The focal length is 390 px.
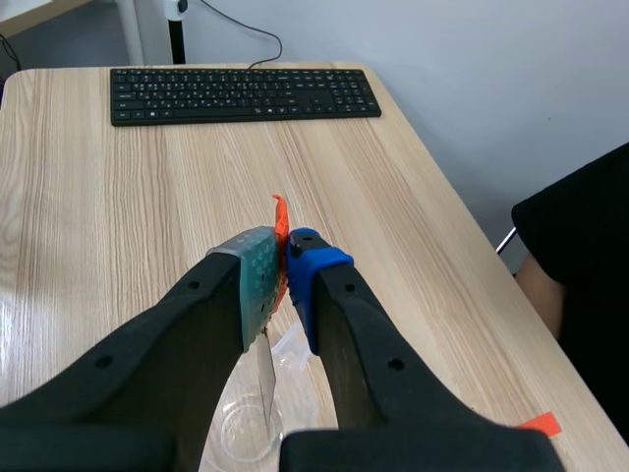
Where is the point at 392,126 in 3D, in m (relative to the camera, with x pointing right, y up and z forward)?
(0.121, 0.180, 0.645)

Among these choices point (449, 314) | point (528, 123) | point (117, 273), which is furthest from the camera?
point (528, 123)

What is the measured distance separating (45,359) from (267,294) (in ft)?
1.117

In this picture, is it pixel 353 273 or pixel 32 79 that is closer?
pixel 353 273

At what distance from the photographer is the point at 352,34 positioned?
0.714 metres

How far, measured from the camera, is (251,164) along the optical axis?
0.537m

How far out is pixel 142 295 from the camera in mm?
400

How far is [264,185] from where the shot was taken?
1.703 ft

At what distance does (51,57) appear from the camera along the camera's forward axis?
0.807m

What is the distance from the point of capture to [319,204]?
1.698 feet

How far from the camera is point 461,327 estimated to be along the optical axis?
0.446m

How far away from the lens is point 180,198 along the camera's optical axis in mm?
481

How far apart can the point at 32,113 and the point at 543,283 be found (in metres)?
0.759

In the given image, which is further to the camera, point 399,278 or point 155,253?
point 399,278

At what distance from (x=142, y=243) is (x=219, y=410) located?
0.671 feet

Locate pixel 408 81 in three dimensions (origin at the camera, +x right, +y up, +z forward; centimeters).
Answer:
(16.8, 29.3, 73.4)

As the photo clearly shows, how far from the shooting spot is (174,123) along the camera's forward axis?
552 millimetres

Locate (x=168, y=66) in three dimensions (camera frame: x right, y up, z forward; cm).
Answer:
(-24.3, 26.8, 60.9)

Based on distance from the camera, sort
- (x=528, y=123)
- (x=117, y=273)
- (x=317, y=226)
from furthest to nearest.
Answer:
(x=528, y=123) > (x=317, y=226) > (x=117, y=273)

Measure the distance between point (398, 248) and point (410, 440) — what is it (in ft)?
1.517

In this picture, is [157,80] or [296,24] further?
[296,24]

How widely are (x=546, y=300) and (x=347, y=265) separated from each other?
1.870 ft

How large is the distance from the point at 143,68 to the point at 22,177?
0.814ft
